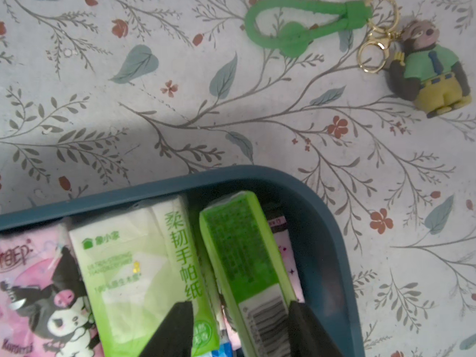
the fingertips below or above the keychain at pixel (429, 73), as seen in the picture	below
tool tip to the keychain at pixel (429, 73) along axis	0.122 meters
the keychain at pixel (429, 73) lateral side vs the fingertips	right
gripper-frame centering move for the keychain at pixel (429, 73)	right 0.132 meters, then up 0.073 meters
